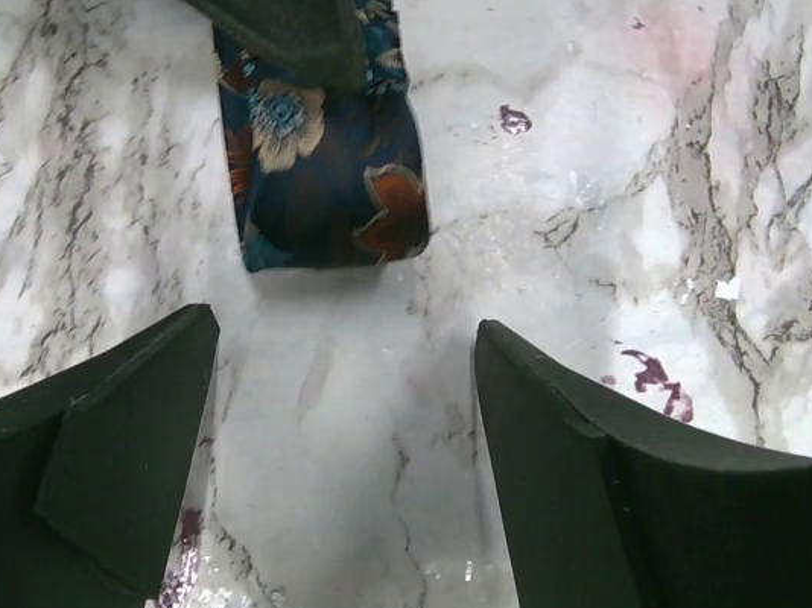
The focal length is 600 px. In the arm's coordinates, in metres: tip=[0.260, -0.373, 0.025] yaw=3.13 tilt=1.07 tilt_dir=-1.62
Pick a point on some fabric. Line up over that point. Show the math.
Fabric: pixel (323, 163)
Where the gripper would land: (333, 337)
Offset right in the picture ≈ -0.002 m
Offset up in the picture ≈ 0.035 m
Picture right, in the arm's axes = (cos(yaw), sin(yaw)) = (cos(3.13), sin(3.13)) = (-1.000, 0.012)
Picture up, in the arm's axes = (-sin(yaw), cos(yaw)) = (-0.012, -1.000)
Move = offset right × picture right + offset up × picture up = -0.002 × (-1.000, 0.012) + 0.035 × (-0.012, -1.000) = (0.002, -0.035) m
New position = tip + move = (0.260, -0.373) + (0.002, -0.035) = (0.262, -0.408) m
Distance to move = √(0.002² + (-0.035)²) = 0.035 m
Lined up before the move (within 0.02 m)? 0.035 ≥ 0.02, so no
